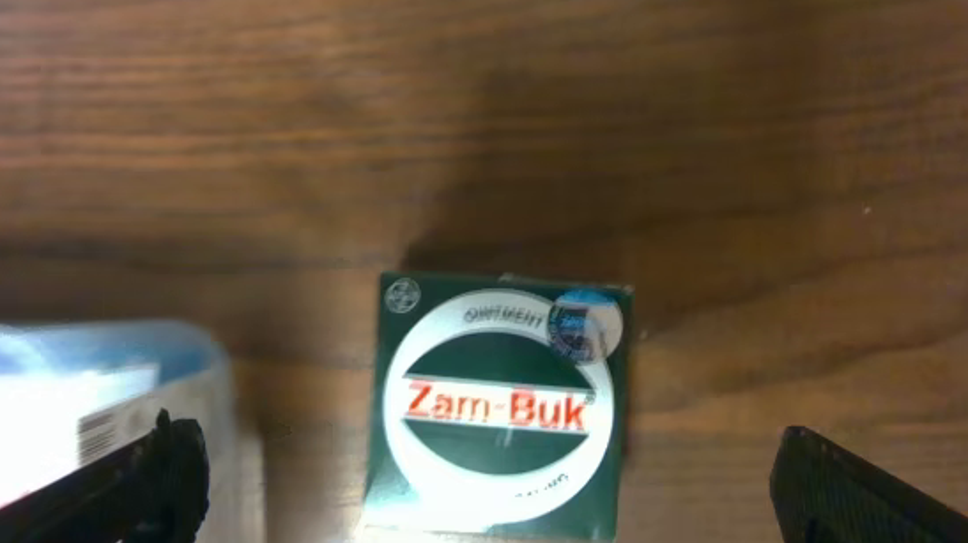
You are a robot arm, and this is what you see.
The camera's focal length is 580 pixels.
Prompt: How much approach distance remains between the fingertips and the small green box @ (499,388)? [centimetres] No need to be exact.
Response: 4

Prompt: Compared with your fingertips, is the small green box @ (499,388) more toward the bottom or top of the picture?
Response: top

